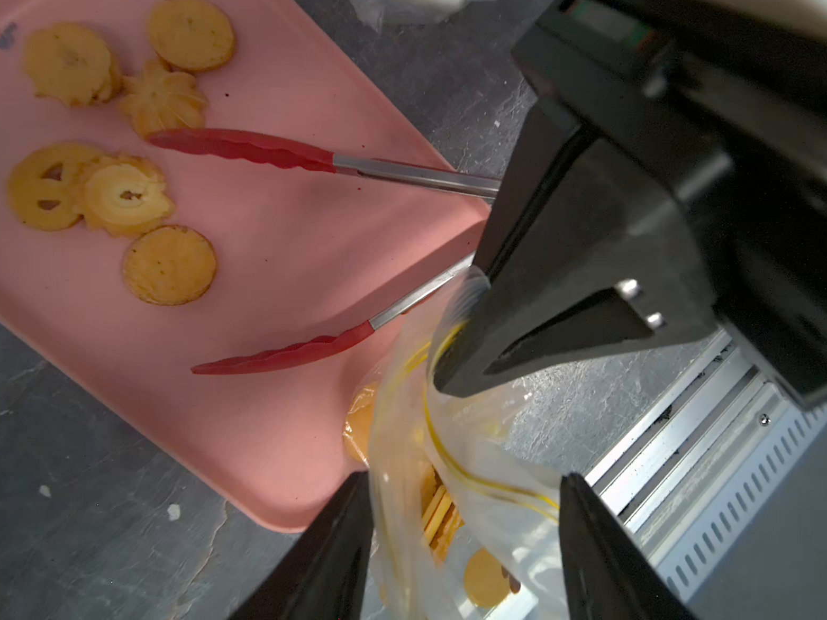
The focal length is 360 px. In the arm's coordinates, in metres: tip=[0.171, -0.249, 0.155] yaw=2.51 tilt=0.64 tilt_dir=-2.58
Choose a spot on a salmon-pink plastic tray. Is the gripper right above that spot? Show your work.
Salmon-pink plastic tray: at (326, 244)
Going straight down, the gripper lands at: (404, 404)
Error right in the picture ≈ -0.051 m
Error up in the picture ≈ 0.093 m
Picture right, in the arm's axes = (cos(yaw), sin(yaw)) = (cos(2.51), sin(2.51)) = (-0.807, 0.590)
Picture up, in the arm's axes = (-sin(yaw), cos(yaw)) = (-0.590, -0.807)
Move = error right * picture right + error up * picture up = -0.051 * (-0.807, 0.590) + 0.093 * (-0.590, -0.807) = (-0.014, -0.105) m
Goal = tip + move = (0.171, -0.249) + (-0.014, -0.105) = (0.157, -0.354) m
Length of the move = sqrt((-0.014)^2 + (-0.105)^2) = 0.106 m
Lined up (within 0.02 m)? 0.106 >= 0.02, so no
